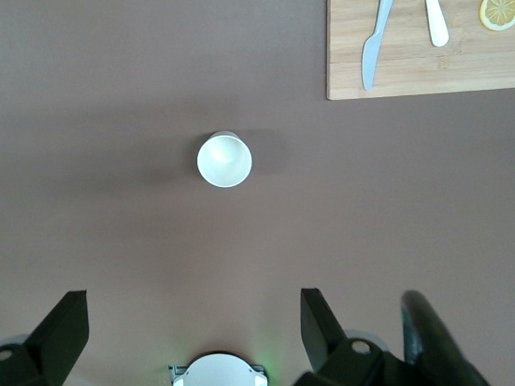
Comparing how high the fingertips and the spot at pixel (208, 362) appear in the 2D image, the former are higher.
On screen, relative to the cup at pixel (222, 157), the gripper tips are lower.
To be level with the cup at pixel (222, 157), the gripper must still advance 16.1in.
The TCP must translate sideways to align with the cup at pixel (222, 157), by 0.9in to the right.
